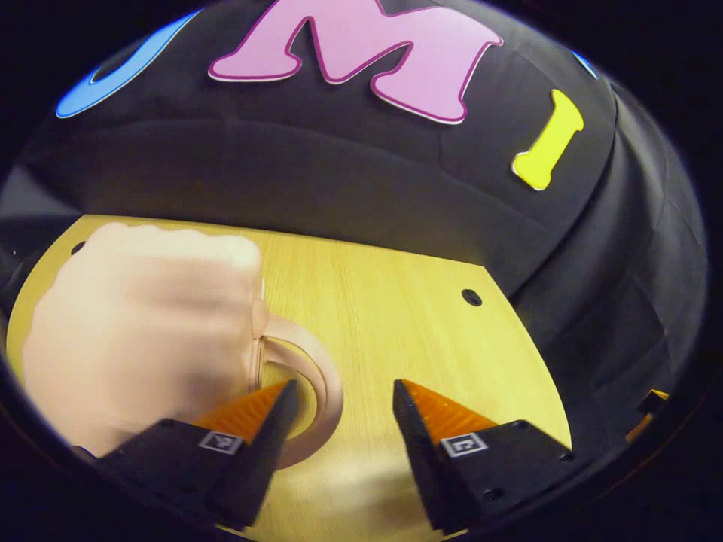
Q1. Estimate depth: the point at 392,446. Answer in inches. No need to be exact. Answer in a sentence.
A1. The distance from the camera to the point at 392,446 is 9 in.

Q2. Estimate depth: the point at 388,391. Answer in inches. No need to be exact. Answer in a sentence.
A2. The point at 388,391 lies at roughly 11 in from the camera.

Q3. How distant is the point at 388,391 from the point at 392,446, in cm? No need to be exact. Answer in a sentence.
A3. The real-world distance between the point at 392,446 and the point at 388,391 is approximately 9 cm.

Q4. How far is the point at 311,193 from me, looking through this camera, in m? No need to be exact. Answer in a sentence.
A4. In this image, the depth of the point at 311,193 is roughly 0.36 m.

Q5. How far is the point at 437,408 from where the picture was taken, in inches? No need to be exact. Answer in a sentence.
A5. From the viewpoint of this photo, the point at 437,408 is 4 in away.

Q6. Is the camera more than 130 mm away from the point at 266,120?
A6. Yep

